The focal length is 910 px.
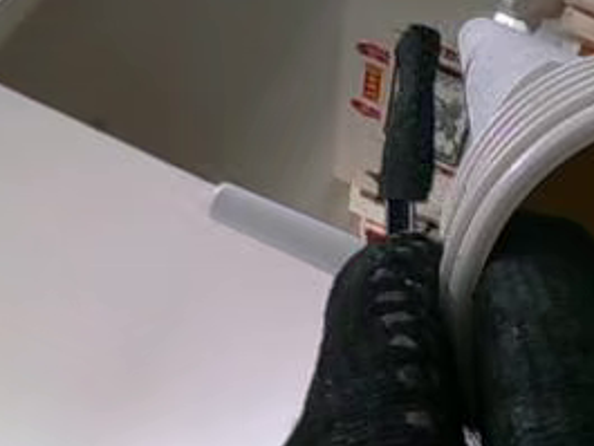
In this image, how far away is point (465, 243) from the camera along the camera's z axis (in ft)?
0.264

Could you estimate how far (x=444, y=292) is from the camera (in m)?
0.080

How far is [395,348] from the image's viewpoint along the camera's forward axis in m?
0.070

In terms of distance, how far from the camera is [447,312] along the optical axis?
7.9cm

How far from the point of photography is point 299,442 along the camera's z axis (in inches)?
2.61

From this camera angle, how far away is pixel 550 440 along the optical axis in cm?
6.3

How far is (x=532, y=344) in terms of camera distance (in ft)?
0.218
